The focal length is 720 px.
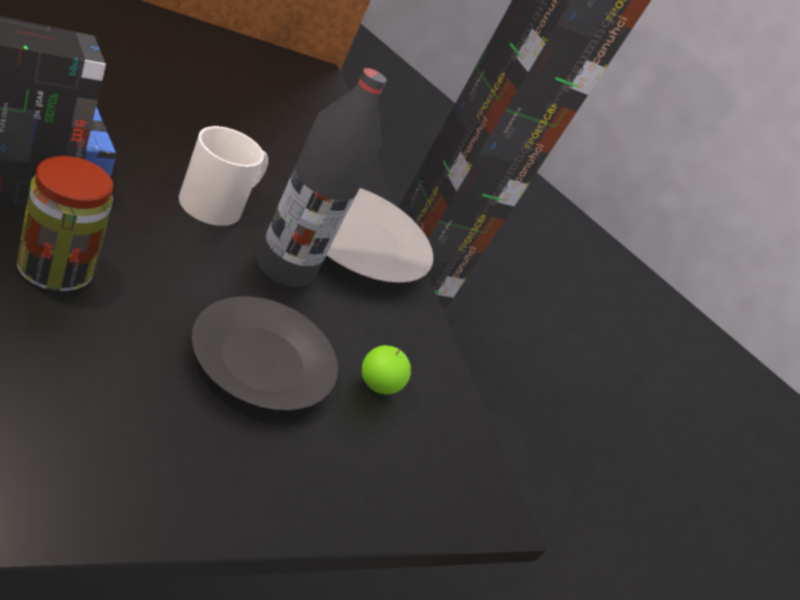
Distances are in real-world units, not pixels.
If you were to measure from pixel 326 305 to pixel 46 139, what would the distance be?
0.404m

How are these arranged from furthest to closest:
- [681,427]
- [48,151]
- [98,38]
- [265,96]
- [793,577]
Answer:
[681,427], [793,577], [265,96], [98,38], [48,151]

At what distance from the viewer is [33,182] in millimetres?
755

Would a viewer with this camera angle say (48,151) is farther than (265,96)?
No

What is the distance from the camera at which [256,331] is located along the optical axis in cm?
90.9

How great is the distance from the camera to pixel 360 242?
1.164 meters

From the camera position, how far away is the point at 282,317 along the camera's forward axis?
934 millimetres

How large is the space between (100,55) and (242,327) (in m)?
0.352

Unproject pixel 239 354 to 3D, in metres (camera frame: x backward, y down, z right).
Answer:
(-0.867, 0.065, -0.193)

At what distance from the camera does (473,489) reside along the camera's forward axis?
0.882 m

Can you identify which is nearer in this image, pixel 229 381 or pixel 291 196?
pixel 229 381

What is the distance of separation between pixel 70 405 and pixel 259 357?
226 millimetres

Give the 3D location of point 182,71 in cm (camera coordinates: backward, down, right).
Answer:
(-132.3, -41.8, -39.8)

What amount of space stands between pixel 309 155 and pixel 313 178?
2.9 cm

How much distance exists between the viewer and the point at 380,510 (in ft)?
2.612

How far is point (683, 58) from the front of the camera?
3.595m

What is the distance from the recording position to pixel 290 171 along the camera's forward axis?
4.054 feet

